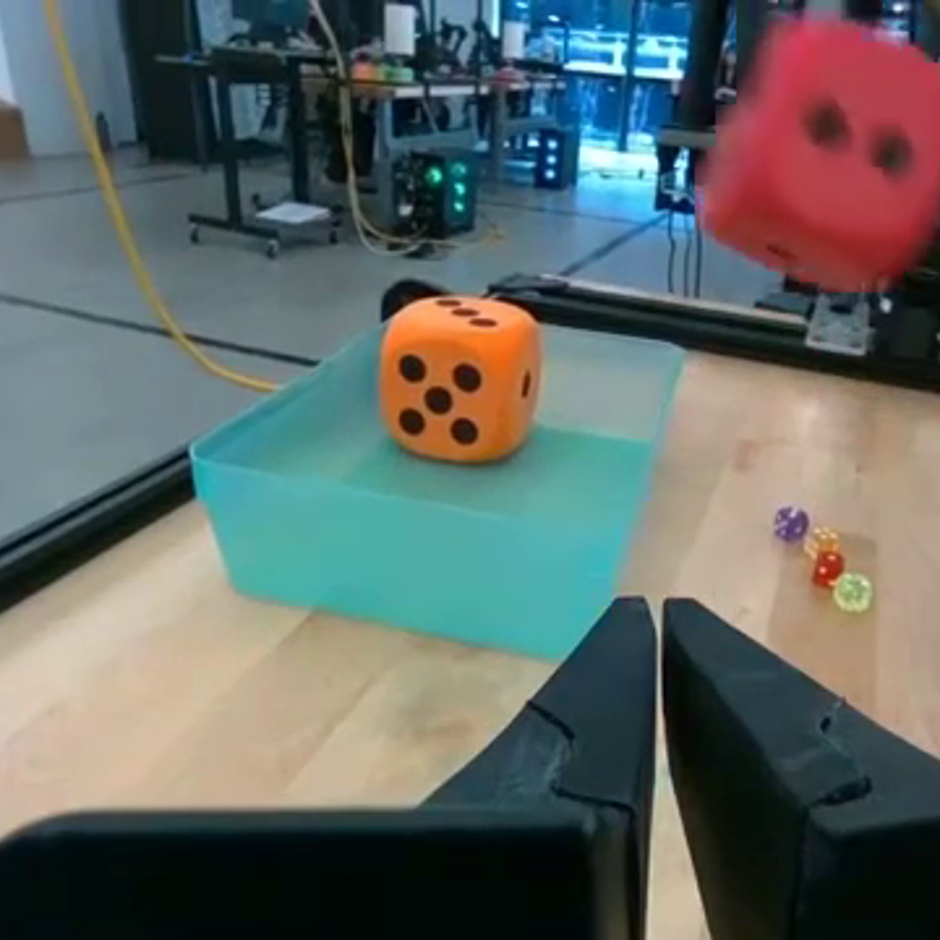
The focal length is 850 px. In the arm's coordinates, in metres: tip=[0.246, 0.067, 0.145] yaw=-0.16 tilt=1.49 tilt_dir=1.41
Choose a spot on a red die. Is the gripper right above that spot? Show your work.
Red die: pixel (839, 152)
Spot straight below the gripper: below the image
Offset right in the image ≈ 0.082 m
Offset up in the image ≈ 0.243 m
Image right, in the arm's axes = (cos(yaw), sin(yaw)) = (cos(-0.16), sin(-0.16)) = (0.987, -0.159)
Image up, in the arm's axes = (-sin(yaw), cos(yaw)) = (0.159, 0.987)
Move = offset right * image right + offset up * image up = 0.082 * (0.987, -0.159) + 0.243 * (0.159, 0.987) = (0.120, 0.227) m
Target = tip + move = (0.246, 0.067) + (0.120, 0.227) = (0.366, 0.294) m
Length of the move = sqrt(0.120^2 + 0.227^2) = 0.257 m
Lined up (within 0.02 m)? 0.257 >= 0.02, so no
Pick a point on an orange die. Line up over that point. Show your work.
Orange die: pixel (460, 340)
Spot straight below the gripper: below the image
Offset right in the image ≈ -0.070 m
Offset up in the image ≈ 0.360 m
Image right, in the arm's axes = (cos(yaw), sin(yaw)) = (cos(-0.16), sin(-0.16)) = (0.987, -0.159)
Image up, in the arm's axes = (-sin(yaw), cos(yaw)) = (0.159, 0.987)
Move = offset right * image right + offset up * image up = -0.070 * (0.987, -0.159) + 0.360 * (0.159, 0.987) = (-0.012, 0.366) m
Target = tip + move = (0.246, 0.067) + (-0.012, 0.366) = (0.234, 0.433) m
Length of the move = sqrt((-0.012)^2 + 0.366^2) = 0.366 m
Lined up to begin with (within 0.02 m)? 0.366 >= 0.02, so no
